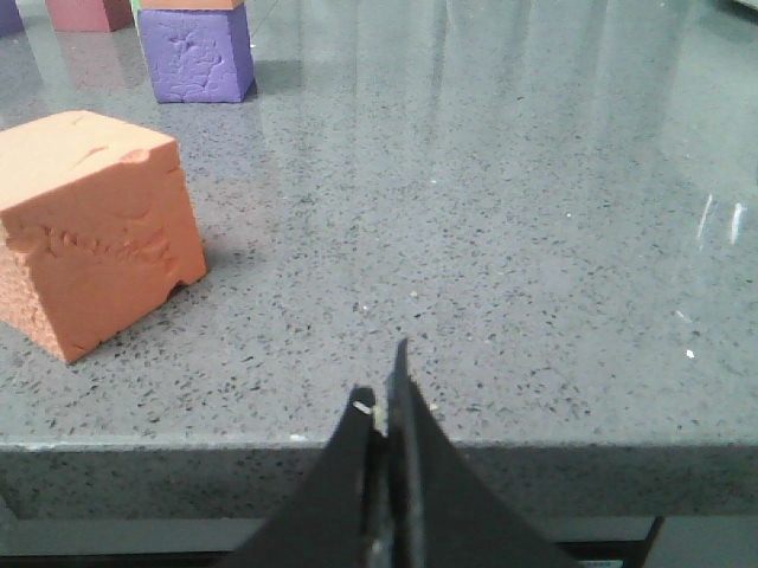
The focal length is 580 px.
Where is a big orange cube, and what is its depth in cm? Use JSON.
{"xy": [96, 225], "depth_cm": 18.9}
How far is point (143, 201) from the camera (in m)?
0.202
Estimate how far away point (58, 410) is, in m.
0.182
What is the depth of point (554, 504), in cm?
17.6
